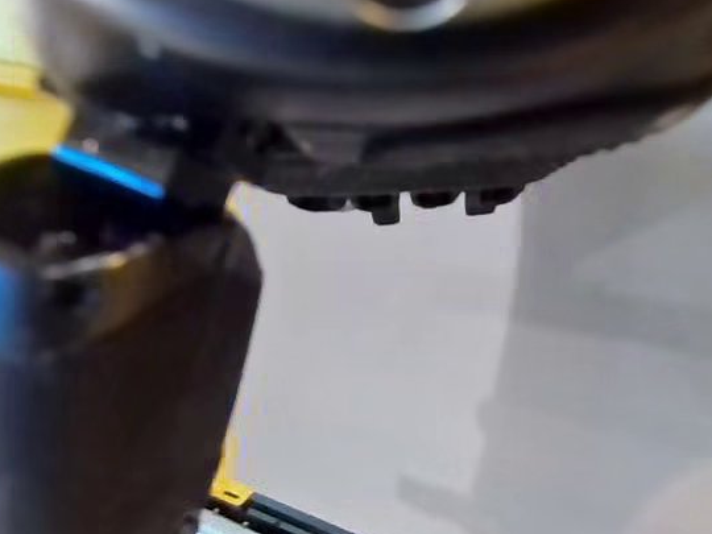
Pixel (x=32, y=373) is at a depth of 40 mm.
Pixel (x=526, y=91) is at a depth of 49 mm.
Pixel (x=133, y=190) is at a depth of 52 mm.
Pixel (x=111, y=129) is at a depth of 53 mm.
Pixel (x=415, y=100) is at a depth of 50 mm.
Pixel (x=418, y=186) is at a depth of 78 mm.
